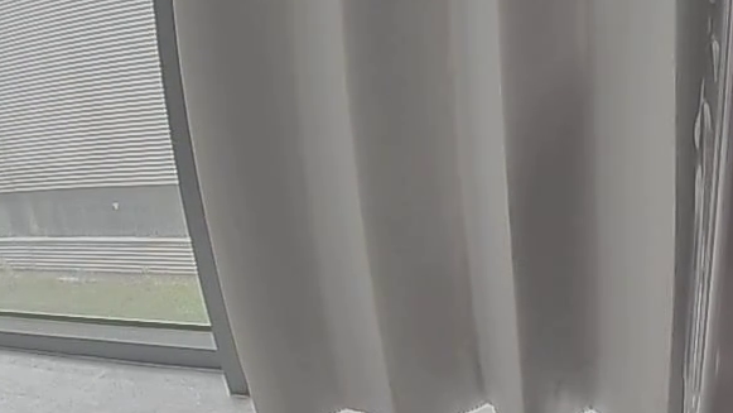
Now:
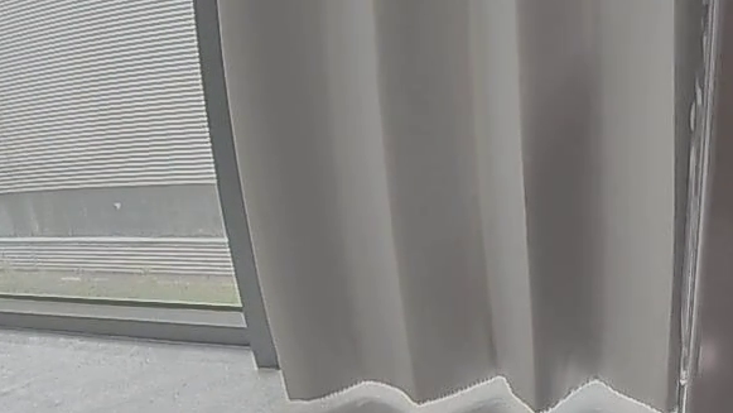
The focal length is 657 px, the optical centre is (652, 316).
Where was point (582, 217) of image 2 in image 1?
[574, 240]
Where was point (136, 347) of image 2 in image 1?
[109, 369]
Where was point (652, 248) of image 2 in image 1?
[652, 274]
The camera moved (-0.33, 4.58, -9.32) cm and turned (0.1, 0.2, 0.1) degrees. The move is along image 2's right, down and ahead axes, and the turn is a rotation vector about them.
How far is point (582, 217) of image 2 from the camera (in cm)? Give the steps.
Match in image 1: (574, 240)
Lens distortion: small
Corrected for the turn = (574, 240) rotated by (-0.1, -0.2, -0.1) degrees = (572, 241)
Disparity in y = 241 - 217 = 24 px
Pixels from centre = 241 - 316 = -75 px
Depth = (focal length * move down - pixels from centre * move ahead) / disparity = (657 * 4.58 - (-75) * (-9.32)) / 24 = (3009.06 - 699) / 24 = 2310.06 / 24 = 96.3 cm
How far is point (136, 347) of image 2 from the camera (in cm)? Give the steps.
Match in image 1: (109, 369)
Lens distortion: too large to triangulate
Depth ≈ 123.4 cm
